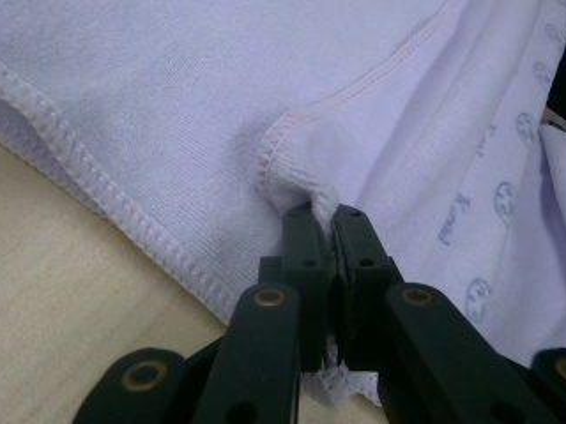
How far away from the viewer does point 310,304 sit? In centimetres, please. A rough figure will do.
about 8 cm
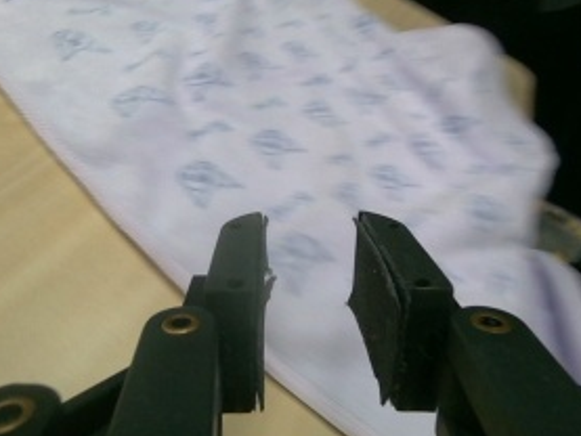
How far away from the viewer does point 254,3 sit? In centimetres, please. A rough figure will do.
about 38 cm
